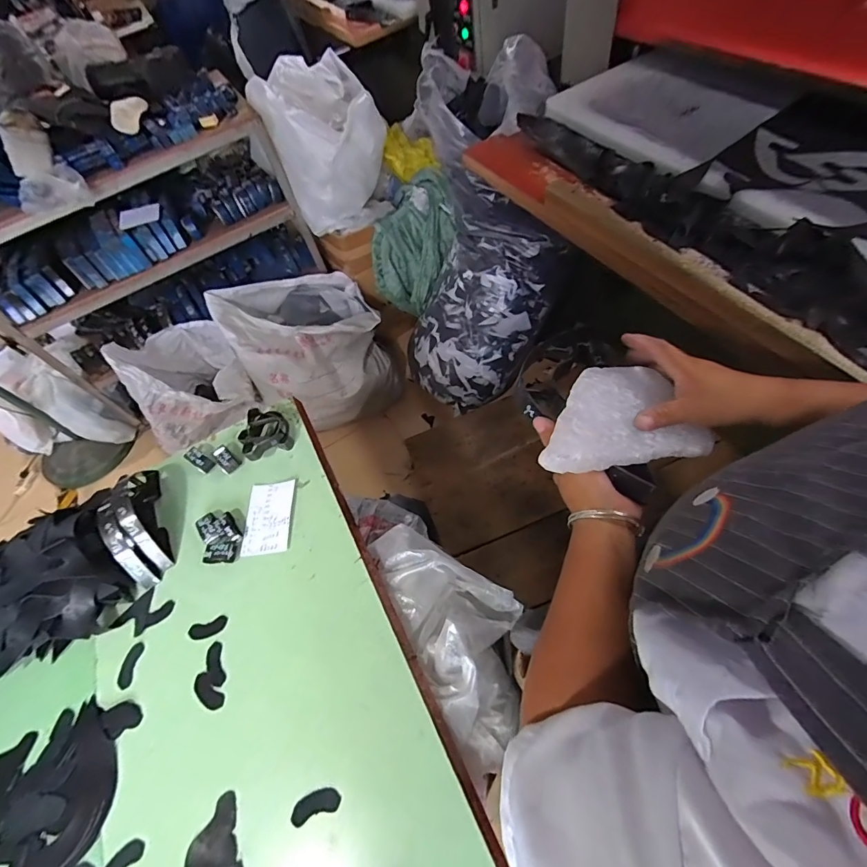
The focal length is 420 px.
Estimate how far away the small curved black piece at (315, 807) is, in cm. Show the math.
Endpoints: (290, 817), (341, 795)
True size ≈ 8.1 cm
Size in pixels = √((341 - 290)² + (817 - 795)²) = 56 px
Depth = focal length × true size / size in pixels = 420 × 8.1 / 56 = 60.8 cm
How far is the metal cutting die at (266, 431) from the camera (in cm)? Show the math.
Endpoints: (237, 439), (293, 439)
True size ≈ 12.9 cm
Size in pixels = 293 - 237 = 56 px
Depth = focal length × true size / size in pixels = 420 × 12.9 / 56 = 96.8 cm
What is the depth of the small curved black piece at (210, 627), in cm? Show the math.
Endpoints: (188, 634), (227, 621)
True size ≈ 7.9 cm
Size in pixels = √((227 - 188)² + (634 - 621)²) = 41 px
Depth = focal length × true size / size in pixels = 420 × 7.9 / 41 = 80.9 cm
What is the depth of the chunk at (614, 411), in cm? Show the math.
Endpoints: (538, 463), (715, 437)
True size ≈ 18.4 cm
Size in pixels = √((715 - 538)² + (463 - 437)²) = 179 px
Depth = focal length × true size / size in pixels = 420 × 18.4 / 179 = 43.2 cm
